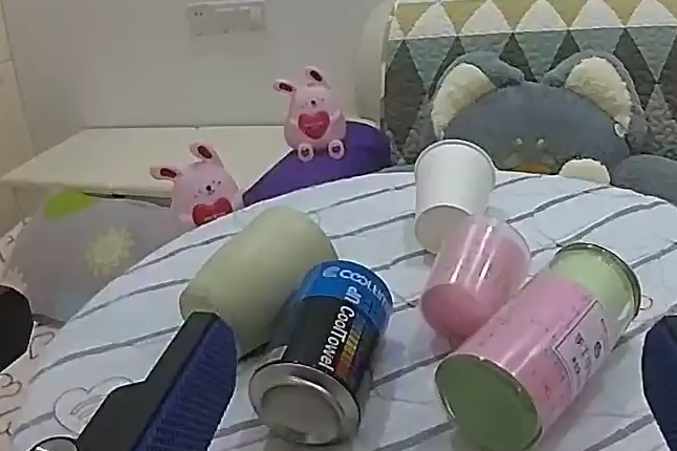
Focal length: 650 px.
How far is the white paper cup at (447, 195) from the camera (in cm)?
54.6
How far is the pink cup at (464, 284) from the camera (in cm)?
43.7
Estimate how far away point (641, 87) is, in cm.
114.7
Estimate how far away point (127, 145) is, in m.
1.66
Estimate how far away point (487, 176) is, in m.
0.56
